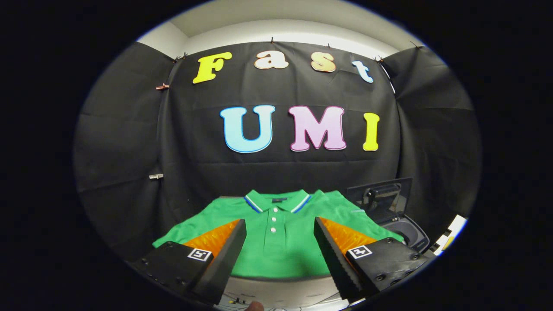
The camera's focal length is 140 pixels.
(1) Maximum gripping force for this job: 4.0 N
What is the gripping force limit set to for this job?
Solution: The maximum gripping force is set to 4.0 N.
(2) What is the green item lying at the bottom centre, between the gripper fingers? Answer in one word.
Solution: Shirt
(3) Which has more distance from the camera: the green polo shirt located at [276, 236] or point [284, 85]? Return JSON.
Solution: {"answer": "point [284, 85]"}
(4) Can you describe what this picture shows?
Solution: A fisheye view shows a gripper with orange-lined fingers over a green polo shirt, with colourful letters spelling "Fast UMI" on a black curtain behind it.
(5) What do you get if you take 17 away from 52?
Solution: Taking 17 away from 52 leaves 35.
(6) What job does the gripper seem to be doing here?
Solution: It seems to be getting ready to handle or fold a piece of clothing.
